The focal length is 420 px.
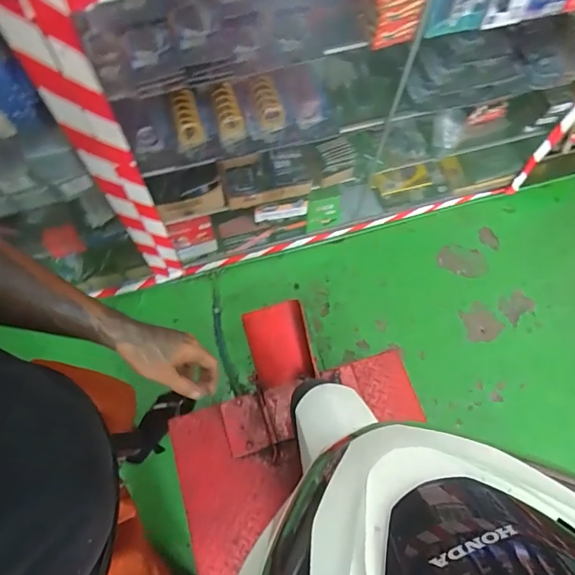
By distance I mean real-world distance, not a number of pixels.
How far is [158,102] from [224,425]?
2.760 feet

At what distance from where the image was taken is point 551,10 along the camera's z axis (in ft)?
2.913

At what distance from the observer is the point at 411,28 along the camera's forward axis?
80.0 cm

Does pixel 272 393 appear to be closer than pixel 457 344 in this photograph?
Yes

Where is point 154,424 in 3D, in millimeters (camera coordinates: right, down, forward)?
(-392, 404, 1255)

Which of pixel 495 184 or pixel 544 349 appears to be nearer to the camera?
pixel 544 349

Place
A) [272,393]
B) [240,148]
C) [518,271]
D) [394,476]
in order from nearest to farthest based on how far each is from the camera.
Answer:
[394,476] → [240,148] → [272,393] → [518,271]

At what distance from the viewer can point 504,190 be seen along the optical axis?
1601 millimetres

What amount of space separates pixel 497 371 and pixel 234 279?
94.1cm

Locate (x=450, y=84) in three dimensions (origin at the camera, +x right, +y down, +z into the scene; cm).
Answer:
(40.9, -51.0, 106.8)

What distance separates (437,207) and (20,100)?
131.0cm

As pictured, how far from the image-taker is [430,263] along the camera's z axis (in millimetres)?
1509

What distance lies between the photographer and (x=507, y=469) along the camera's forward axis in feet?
1.385

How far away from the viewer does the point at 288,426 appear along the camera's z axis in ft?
3.787

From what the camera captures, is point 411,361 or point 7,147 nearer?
point 7,147

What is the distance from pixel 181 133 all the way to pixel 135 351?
2.144 ft

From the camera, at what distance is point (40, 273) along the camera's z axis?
474mm

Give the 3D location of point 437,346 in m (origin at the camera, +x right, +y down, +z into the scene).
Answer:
(0.512, 0.203, 1.455)

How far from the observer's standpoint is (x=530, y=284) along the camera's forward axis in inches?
58.78

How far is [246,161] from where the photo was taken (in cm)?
123.9

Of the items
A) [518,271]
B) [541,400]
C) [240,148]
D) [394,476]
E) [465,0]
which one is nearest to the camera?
[394,476]

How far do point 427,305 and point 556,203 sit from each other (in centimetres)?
66.5

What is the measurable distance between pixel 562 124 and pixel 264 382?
119.9cm
